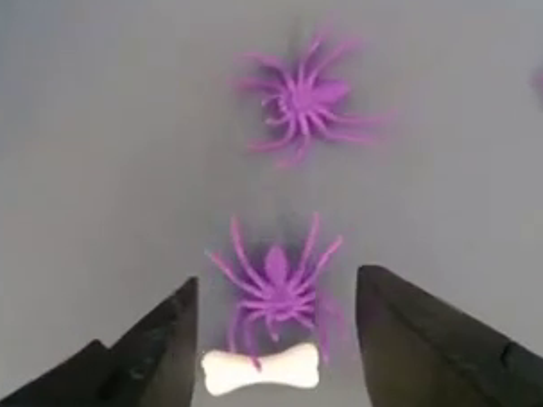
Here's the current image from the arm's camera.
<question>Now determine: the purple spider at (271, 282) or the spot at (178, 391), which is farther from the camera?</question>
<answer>The purple spider at (271, 282).</answer>
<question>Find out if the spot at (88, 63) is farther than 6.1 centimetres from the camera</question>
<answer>Yes.</answer>
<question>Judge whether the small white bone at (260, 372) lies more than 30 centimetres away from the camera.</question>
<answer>No.</answer>
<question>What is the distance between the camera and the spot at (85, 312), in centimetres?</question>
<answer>~12 centimetres.</answer>
